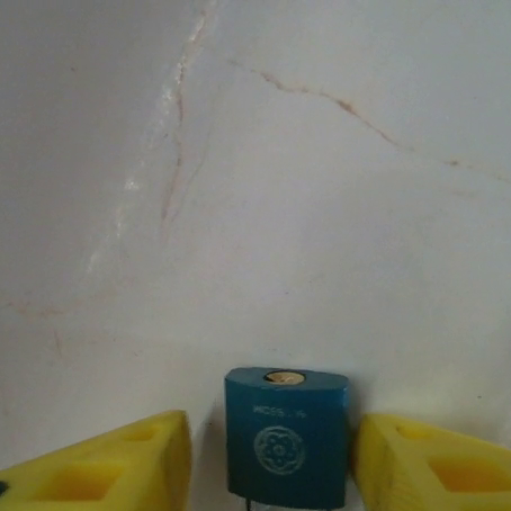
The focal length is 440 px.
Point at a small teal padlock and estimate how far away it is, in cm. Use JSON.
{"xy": [286, 417], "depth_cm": 8.4}
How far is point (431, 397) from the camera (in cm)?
8.9
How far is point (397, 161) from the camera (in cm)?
8.6
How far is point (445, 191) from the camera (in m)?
0.085
